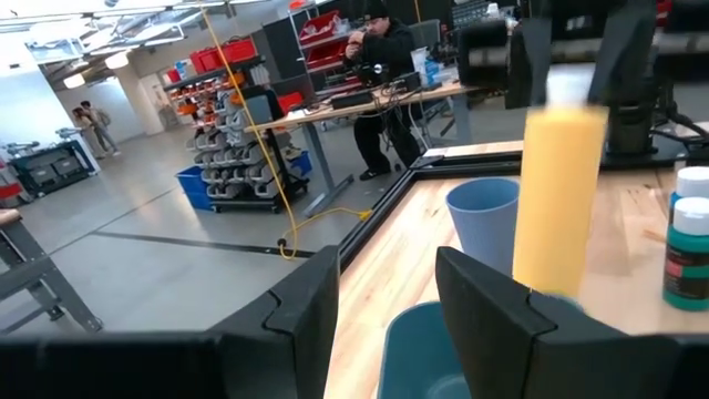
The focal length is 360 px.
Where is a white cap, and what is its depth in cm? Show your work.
Pixel: (690, 223)
Endpoints: (690, 197), (690, 234)
Span in the image = 234 - 197 = 37 px
Real span ≈ 3.0 cm
Distance = focal length * real span / span in the image = 360 * 3.0 / 37 = 29.2 cm
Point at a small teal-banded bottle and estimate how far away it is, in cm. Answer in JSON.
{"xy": [685, 289], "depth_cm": 31.0}
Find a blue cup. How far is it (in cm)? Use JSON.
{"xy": [481, 201], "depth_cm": 42.3}
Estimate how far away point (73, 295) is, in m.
2.182
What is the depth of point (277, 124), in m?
2.535
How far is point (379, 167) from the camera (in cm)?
311.1
